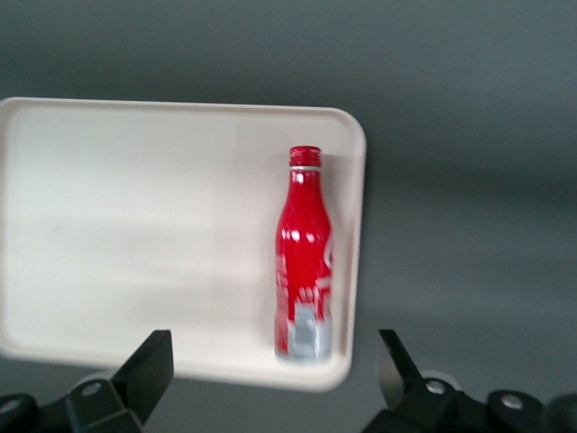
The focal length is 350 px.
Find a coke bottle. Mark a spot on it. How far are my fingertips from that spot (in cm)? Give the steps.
Where the fingertips would meet: at (270, 336), depth ≈ 15.5 cm
Coke bottle: at (305, 262), depth ≈ 31.0 cm
Ahead = object depth - fingertip depth = 31.0 - 15.5 = 15.5 cm
Right of the fingertips ≈ 2.1 cm
Down from the fingertips ≈ -1.2 cm
Distance = √(ahead² + right² + down²) = √(15.5² + 2.1² + (-1.2)²) = 15.7 cm
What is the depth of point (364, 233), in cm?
34.9
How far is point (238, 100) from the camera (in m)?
0.352
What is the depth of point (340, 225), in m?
0.349
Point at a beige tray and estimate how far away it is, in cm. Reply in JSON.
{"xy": [135, 225], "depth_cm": 36.0}
